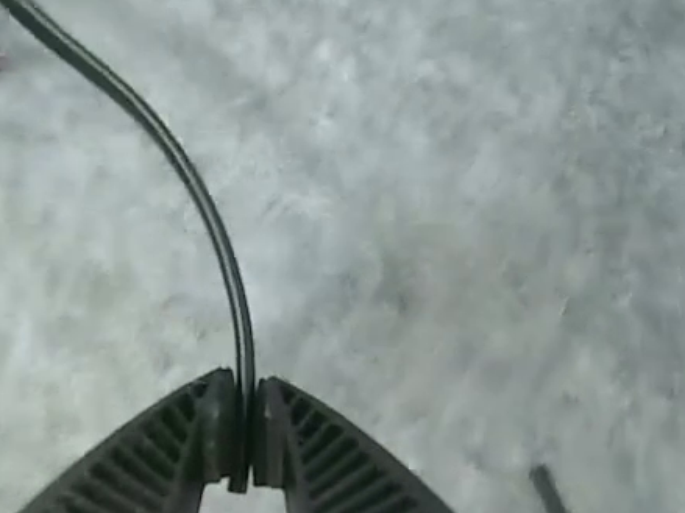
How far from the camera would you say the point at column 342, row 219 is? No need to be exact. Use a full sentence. The camera is separated from the point at column 342, row 219 by 18 cm.
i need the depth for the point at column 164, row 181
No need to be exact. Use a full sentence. From the lens, the point at column 164, row 181 is about 17 cm away.
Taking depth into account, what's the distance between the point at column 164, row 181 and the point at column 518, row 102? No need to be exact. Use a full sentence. Going straight from the point at column 164, row 181 to the point at column 518, row 102 covers 9 cm.
